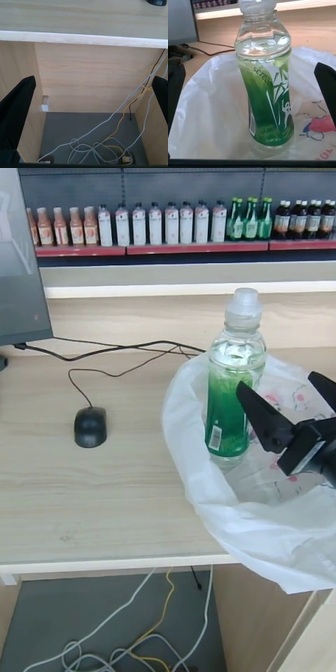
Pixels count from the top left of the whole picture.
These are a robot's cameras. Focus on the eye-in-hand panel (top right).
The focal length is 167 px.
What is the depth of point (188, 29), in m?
0.49
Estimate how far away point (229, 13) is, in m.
0.44
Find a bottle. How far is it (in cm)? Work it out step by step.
Pixel: (266, 81)
Edge pixels: (238, 66), (288, 65)
Span in the image = √((288 - 238)² + (66 - 65)²) = 50 px
Actual span ≈ 5.6 cm
Distance = focal length · actual span / span in the image = 167 · 5.6 / 50 = 18.7 cm
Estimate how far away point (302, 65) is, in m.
0.26
